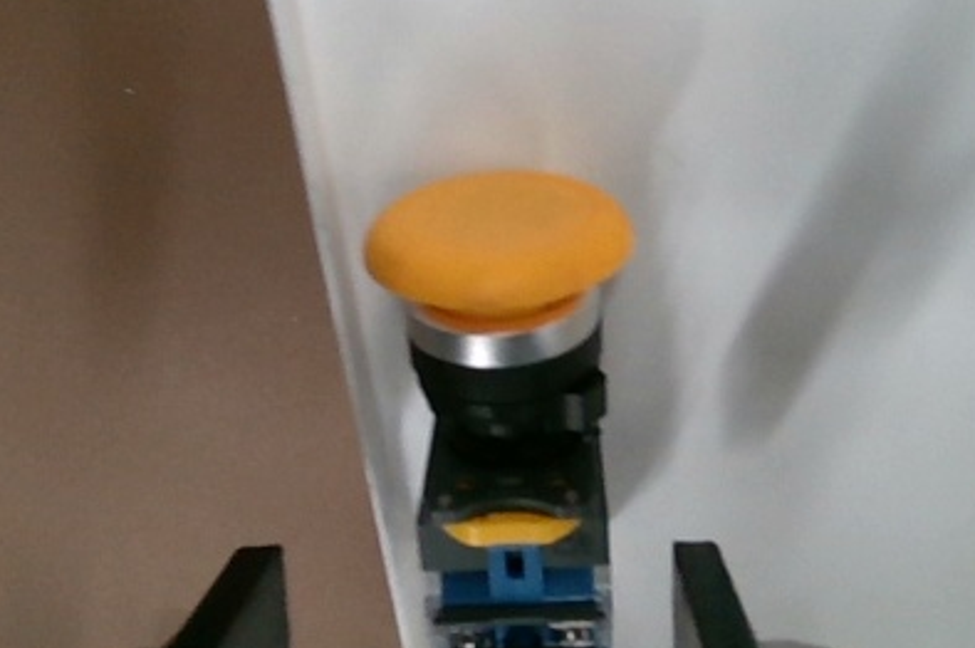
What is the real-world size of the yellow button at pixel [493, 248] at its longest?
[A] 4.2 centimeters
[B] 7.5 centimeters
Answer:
[A] 4.2 centimeters
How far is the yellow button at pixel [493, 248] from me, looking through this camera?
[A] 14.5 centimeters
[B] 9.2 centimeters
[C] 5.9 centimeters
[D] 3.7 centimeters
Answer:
[A] 14.5 centimeters
